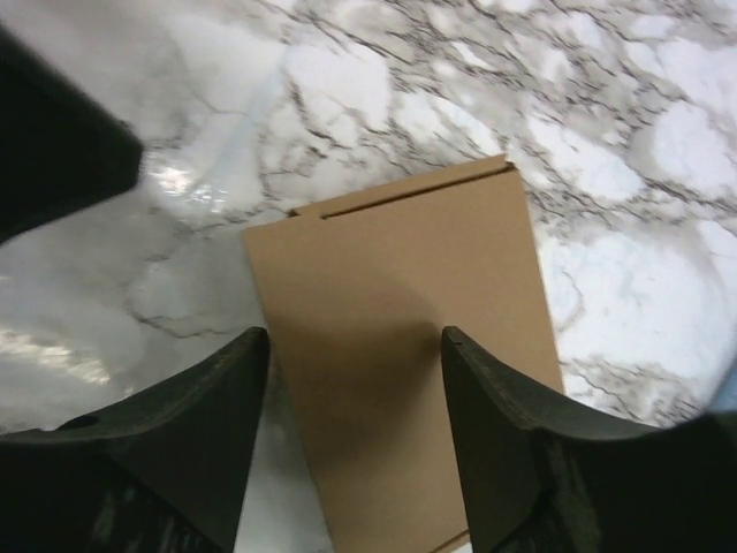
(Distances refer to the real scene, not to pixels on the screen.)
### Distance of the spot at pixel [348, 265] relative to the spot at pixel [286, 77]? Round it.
3 inches

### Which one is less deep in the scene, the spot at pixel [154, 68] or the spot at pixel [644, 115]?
The spot at pixel [154, 68]

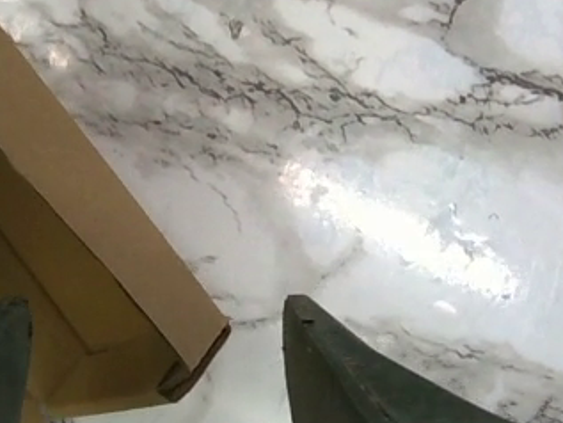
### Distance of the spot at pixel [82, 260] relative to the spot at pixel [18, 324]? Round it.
4 inches

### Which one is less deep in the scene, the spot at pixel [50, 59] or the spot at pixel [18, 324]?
The spot at pixel [18, 324]

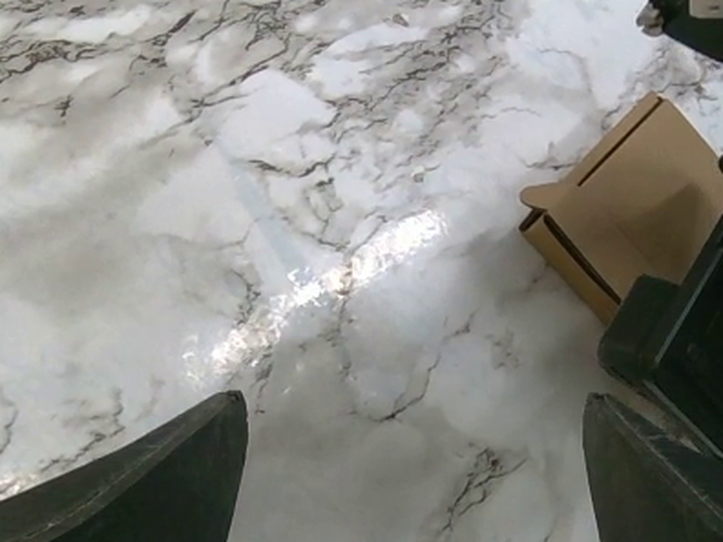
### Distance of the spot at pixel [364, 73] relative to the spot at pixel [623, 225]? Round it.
4 inches

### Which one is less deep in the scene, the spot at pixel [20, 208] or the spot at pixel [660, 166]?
The spot at pixel [20, 208]

